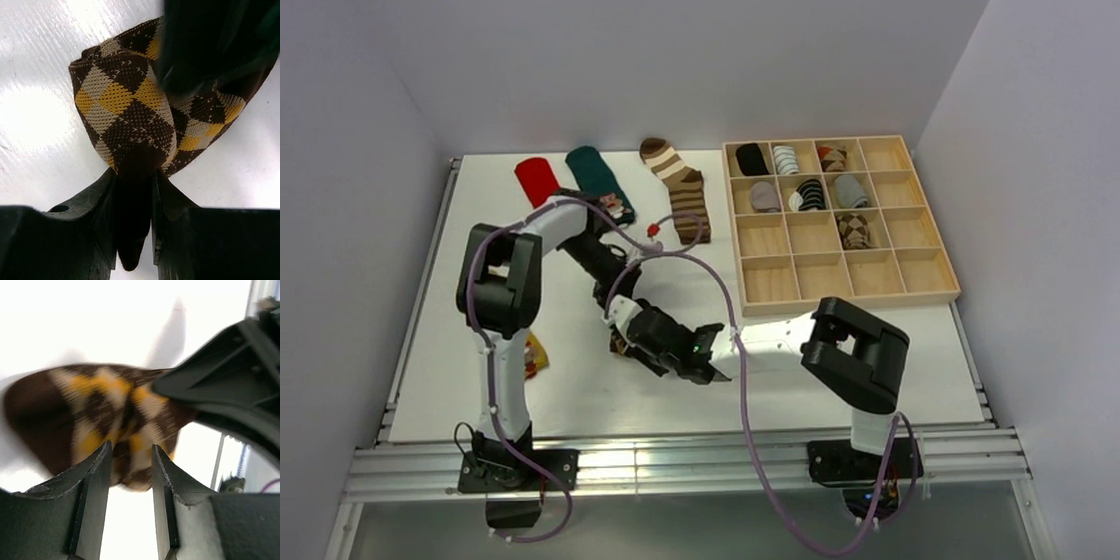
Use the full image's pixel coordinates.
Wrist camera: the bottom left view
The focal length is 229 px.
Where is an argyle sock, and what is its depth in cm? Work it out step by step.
Location: (101, 420)
Endpoints: (4, 416), (179, 432)
Apparent size = √((179 − 4)² + (432 − 416)²) = 176 px
True size ≈ 11.4 cm
Depth = focal length × true size / apparent size = 229 × 11.4 / 176 = 14.8 cm
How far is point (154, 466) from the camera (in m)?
0.127
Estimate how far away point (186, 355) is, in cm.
22.9
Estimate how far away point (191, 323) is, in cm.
22.3
